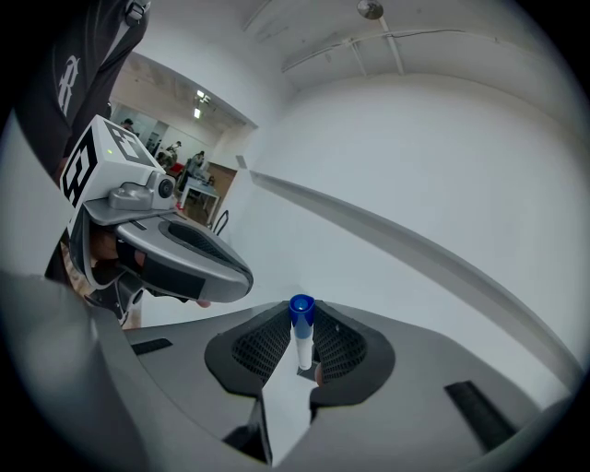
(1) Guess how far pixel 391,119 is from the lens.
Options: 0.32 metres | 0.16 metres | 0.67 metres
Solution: 0.67 metres
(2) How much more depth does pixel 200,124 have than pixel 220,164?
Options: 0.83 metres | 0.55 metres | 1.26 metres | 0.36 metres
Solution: 0.83 metres
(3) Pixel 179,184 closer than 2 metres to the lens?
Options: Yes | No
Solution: No
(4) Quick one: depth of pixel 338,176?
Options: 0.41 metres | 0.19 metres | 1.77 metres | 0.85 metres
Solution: 0.85 metres
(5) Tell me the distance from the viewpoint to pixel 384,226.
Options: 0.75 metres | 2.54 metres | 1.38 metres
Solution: 0.75 metres
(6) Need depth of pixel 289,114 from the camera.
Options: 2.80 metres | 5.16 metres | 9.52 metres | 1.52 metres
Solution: 1.52 metres
